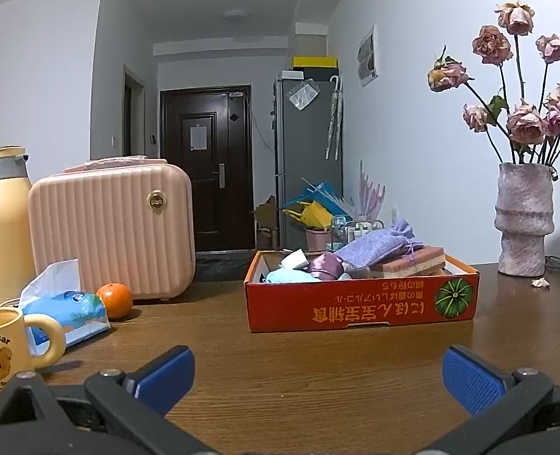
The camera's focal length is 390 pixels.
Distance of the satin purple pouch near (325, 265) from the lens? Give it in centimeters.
Around 58.8 centimeters.
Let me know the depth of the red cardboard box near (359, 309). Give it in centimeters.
It's about 50.6 centimeters away.
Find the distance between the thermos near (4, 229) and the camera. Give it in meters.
Roughly 0.608 meters.
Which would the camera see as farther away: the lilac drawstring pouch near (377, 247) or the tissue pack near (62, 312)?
The lilac drawstring pouch is deeper.
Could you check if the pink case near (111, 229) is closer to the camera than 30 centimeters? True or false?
False.
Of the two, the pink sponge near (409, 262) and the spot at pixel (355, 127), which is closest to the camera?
The pink sponge near (409, 262), by the look of it.
